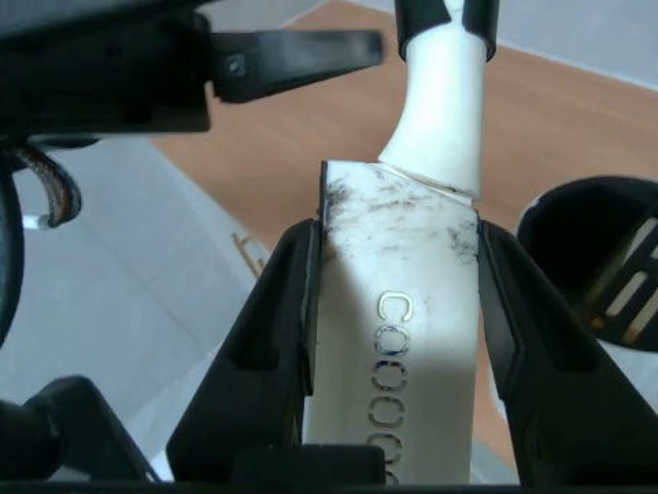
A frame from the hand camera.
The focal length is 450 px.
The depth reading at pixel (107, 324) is 1.20 metres.
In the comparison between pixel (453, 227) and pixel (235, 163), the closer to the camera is pixel (453, 227).
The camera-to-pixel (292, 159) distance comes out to 0.78 metres.
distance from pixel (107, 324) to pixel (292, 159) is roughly 0.75 metres
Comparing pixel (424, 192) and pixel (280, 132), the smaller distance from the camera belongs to pixel (424, 192).
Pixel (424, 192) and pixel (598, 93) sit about 0.73 metres from each other.
